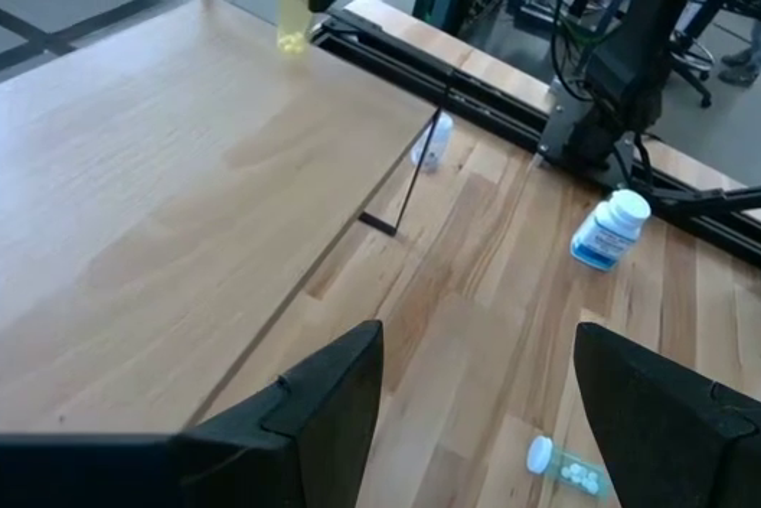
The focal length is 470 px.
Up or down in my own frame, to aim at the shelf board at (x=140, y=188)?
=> Looks like up.
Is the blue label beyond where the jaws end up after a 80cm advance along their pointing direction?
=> no
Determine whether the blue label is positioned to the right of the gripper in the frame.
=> yes
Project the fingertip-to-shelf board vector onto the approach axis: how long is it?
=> Estimated 13.6cm.
